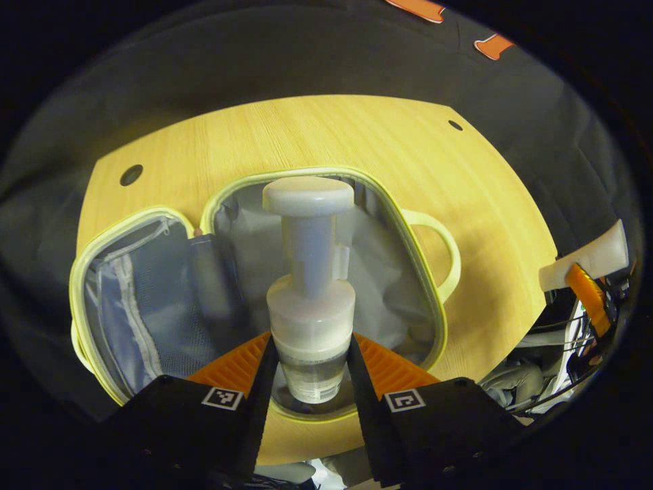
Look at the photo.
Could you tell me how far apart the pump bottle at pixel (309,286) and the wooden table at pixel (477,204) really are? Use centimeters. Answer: 49.6 cm
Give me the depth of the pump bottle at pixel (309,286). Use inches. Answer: 3.9 in
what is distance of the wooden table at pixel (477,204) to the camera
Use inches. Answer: 16.3 in
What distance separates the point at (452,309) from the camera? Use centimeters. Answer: 29.9 cm
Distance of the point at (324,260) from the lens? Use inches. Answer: 3.7 in
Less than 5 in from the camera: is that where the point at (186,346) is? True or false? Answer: false
